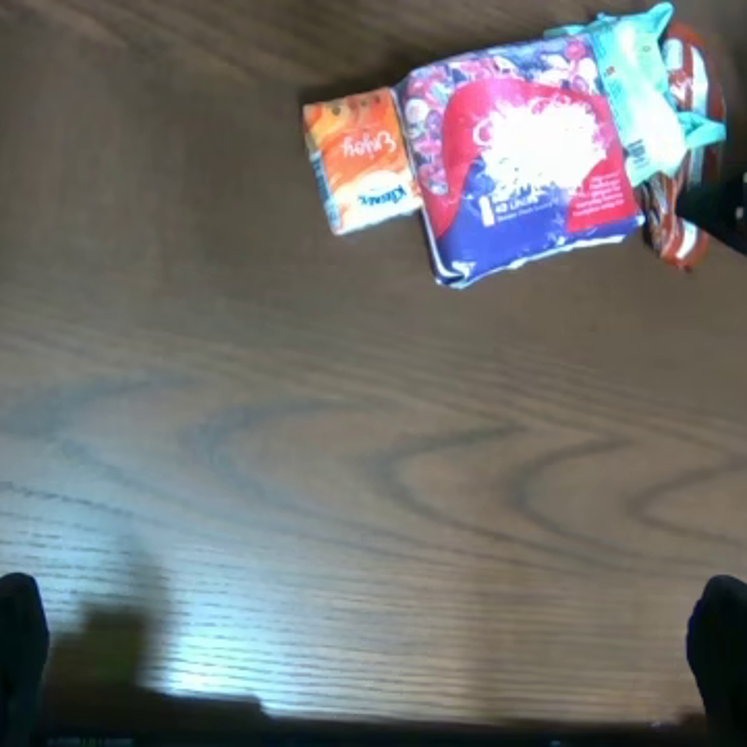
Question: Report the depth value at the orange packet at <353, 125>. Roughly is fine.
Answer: roughly 15 in

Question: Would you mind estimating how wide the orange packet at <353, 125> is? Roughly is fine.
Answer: roughly 2 in

